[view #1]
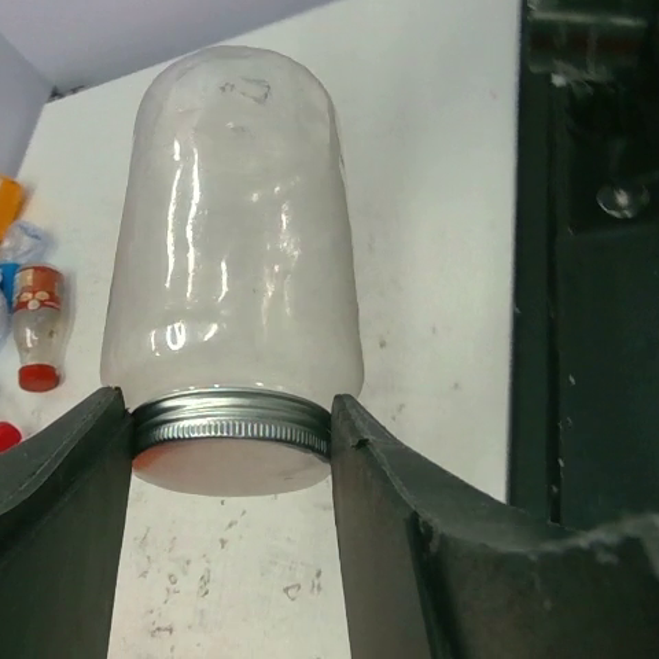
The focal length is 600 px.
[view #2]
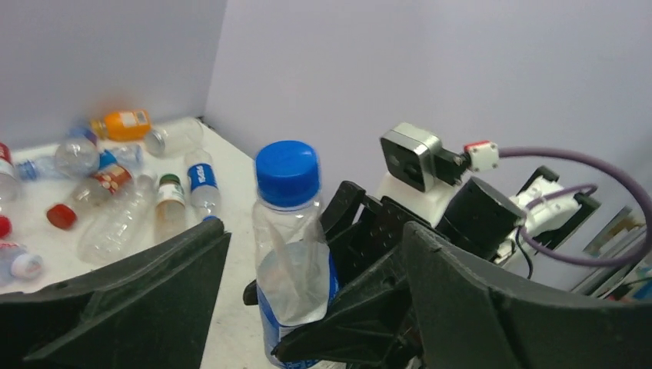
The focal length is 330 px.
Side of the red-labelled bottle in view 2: left.
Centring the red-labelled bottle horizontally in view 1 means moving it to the right.
